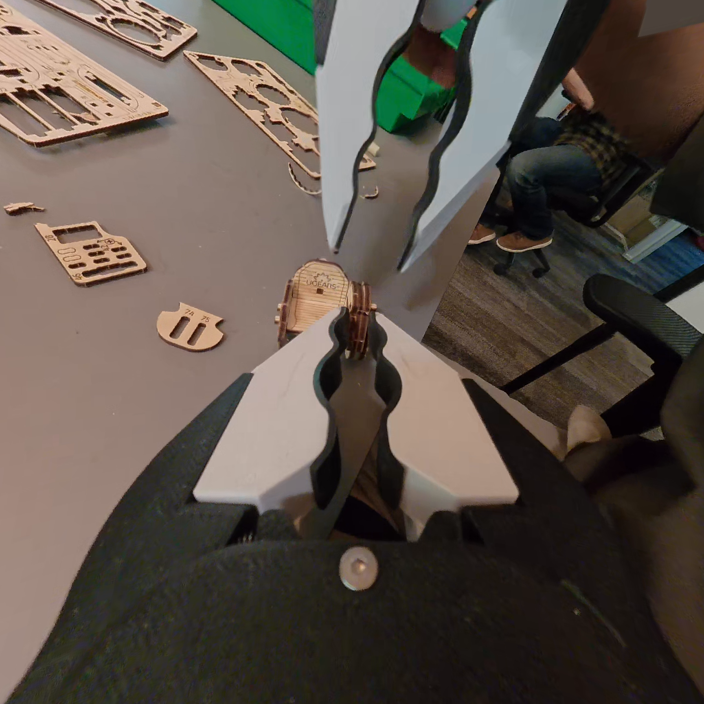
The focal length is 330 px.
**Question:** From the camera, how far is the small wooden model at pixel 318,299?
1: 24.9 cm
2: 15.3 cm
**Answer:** 2

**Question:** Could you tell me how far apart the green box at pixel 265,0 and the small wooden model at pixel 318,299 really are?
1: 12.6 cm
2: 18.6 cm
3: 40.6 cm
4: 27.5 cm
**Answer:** 3

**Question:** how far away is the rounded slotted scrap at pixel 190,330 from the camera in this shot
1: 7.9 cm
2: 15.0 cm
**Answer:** 2

